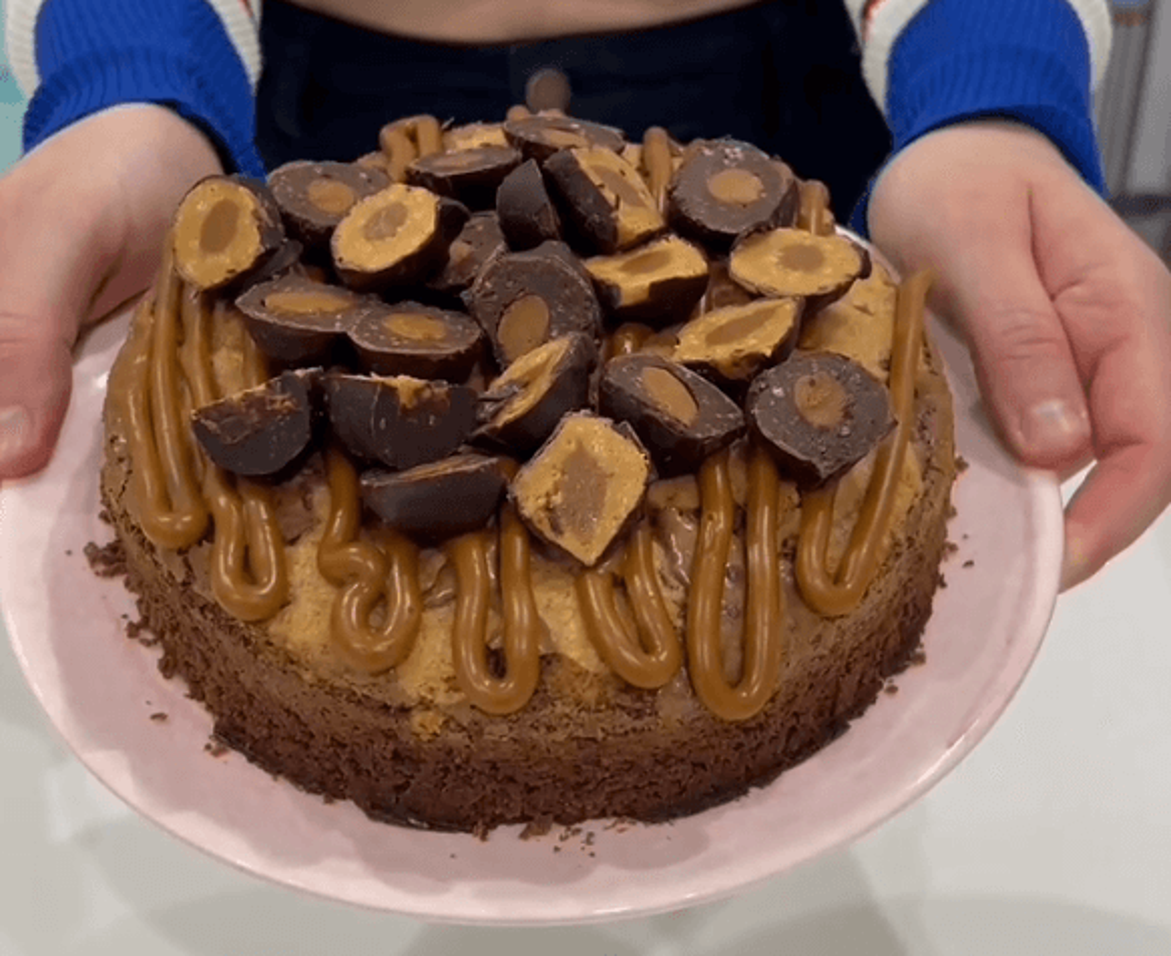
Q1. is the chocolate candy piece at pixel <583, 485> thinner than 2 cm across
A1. No.

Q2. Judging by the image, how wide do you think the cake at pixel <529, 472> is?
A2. 21.0 cm.

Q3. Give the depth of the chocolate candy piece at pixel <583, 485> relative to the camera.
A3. 45.3 cm.

